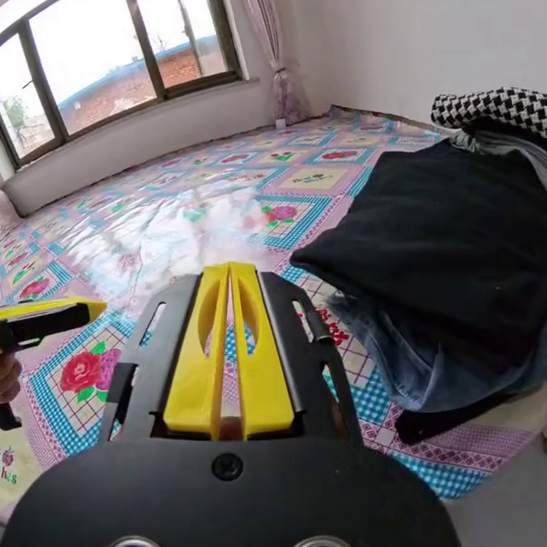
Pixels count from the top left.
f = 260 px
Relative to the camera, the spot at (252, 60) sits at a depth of 1.69 m.
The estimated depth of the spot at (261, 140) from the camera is 1.71 m.
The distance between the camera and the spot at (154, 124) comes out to 1.79 m.
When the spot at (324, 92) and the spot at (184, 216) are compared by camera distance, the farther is the spot at (324, 92).
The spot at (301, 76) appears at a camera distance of 1.81 m.
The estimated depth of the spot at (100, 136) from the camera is 1.68 m.
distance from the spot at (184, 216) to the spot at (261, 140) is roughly 1.11 m
